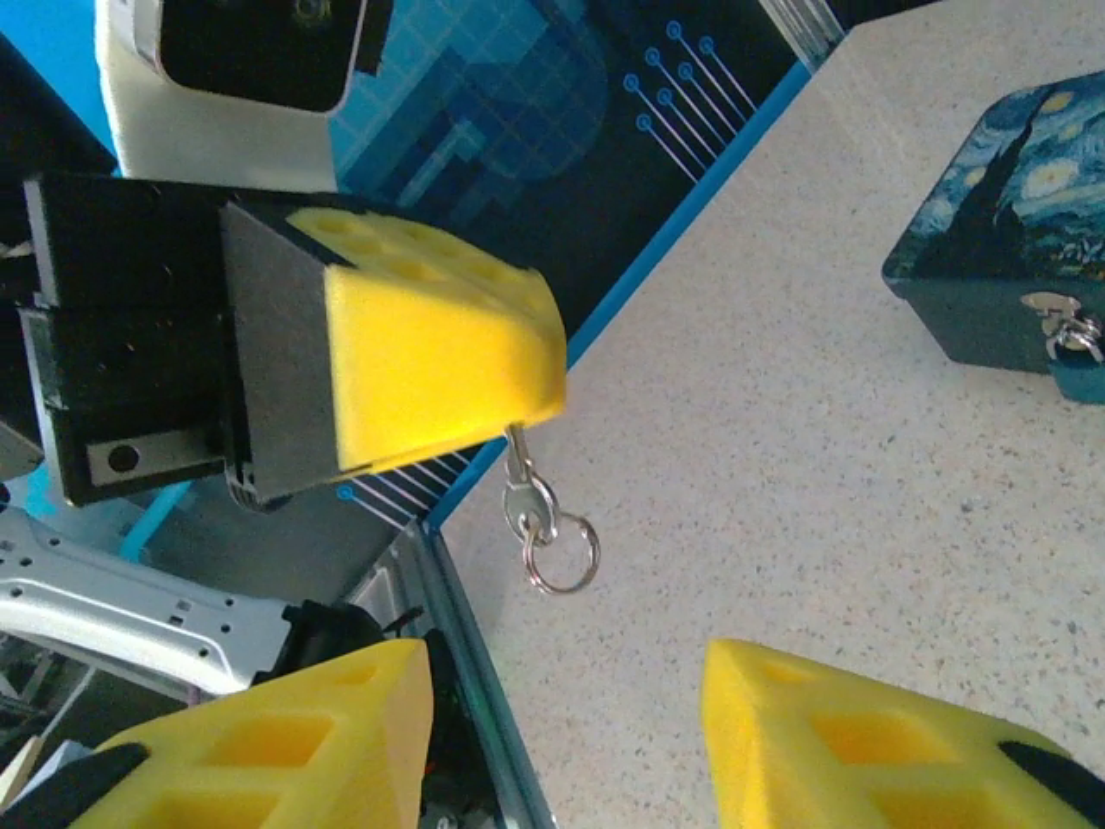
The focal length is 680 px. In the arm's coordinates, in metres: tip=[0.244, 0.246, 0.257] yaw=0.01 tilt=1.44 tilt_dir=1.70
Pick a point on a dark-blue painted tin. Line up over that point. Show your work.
Dark-blue painted tin: pixel (1010, 216)
Going straight down, the gripper lands: below the image
Gap right in the image ~ 0.135 m
Gap up in the image ~ 0.253 m
Image right, in the arm's axes = (cos(yaw), sin(yaw)) = (cos(0.01), sin(0.01)) = (1.000, 0.010)
Image up, in the arm's axes = (-sin(yaw), cos(yaw)) = (-0.010, 1.000)
Move = gap right * image right + gap up * image up = 0.135 * (1.000, 0.010) + 0.253 * (-0.010, 1.000) = (0.132, 0.254) m
New position = tip + move = (0.244, 0.246) + (0.132, 0.254) = (0.376, 0.500) m
Length of the move = sqrt(0.132**2 + 0.254**2) = 0.286 m
Lined up already (within 0.02 m)? 0.286 >= 0.02, so no
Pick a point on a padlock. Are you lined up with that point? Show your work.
Padlock: pixel (1066, 330)
Going straight down, the gripper lands: below the image
Gap right in the image ~ 0.120 m
Gap up in the image ~ 0.205 m
Image right, in the arm's axes = (cos(yaw), sin(yaw)) = (cos(0.01), sin(0.01)) = (1.000, 0.010)
Image up, in the arm's axes = (-sin(yaw), cos(yaw)) = (-0.010, 1.000)
Move = gap right * image right + gap up * image up = 0.120 * (1.000, 0.010) + 0.205 * (-0.010, 1.000) = (0.118, 0.206) m
New position = tip + move = (0.244, 0.246) + (0.118, 0.206) = (0.362, 0.452) m
Length of the move = sqrt(0.118**2 + 0.206**2) = 0.237 m
Lined up (within 0.02 m)? 0.237 >= 0.02, so no
